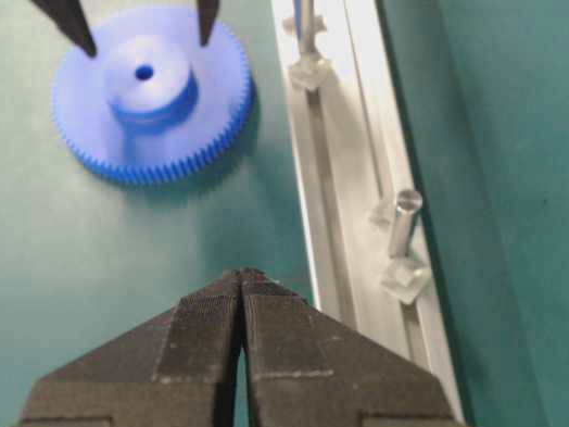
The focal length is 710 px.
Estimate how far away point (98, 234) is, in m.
0.41
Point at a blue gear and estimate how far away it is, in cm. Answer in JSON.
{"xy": [150, 111], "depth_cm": 40.4}
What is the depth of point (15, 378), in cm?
38.2
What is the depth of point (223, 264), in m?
0.39
